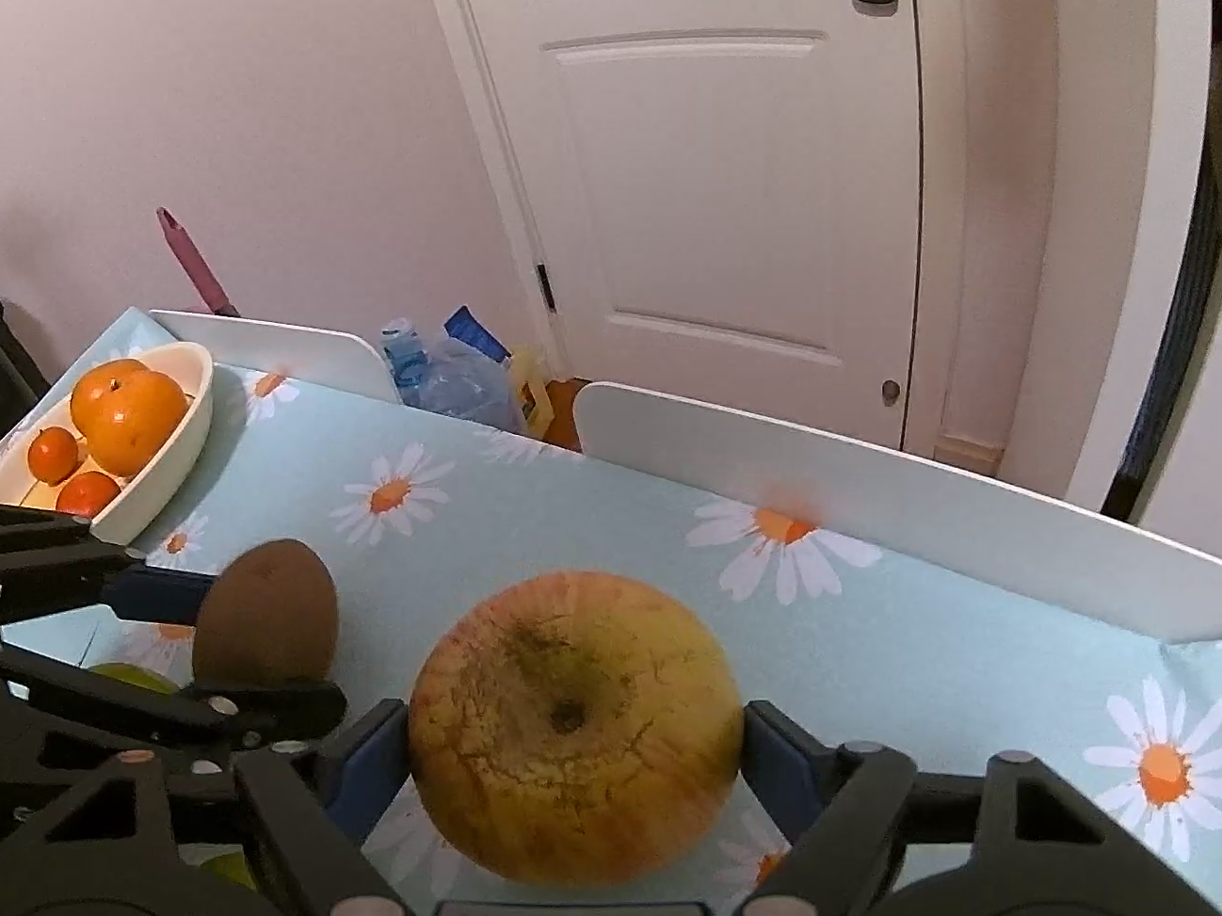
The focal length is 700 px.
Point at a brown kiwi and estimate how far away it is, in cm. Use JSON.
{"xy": [265, 626], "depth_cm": 18.8}
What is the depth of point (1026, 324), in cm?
87.2
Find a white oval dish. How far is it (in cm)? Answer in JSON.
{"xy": [145, 494], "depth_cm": 28.2}
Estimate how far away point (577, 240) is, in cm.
126.9
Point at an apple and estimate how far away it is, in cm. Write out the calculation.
Location: (573, 715)
Endpoints: (409, 728), (742, 728)
Size in pixels = 742 - 409 = 333 px
True size ≈ 6.7 cm
Depth = focal length * true size / size in pixels = 700 * 6.7 / 333 = 14.1 cm
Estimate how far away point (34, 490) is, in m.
0.36
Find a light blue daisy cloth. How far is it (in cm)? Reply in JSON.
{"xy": [422, 512], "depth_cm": 26.4}
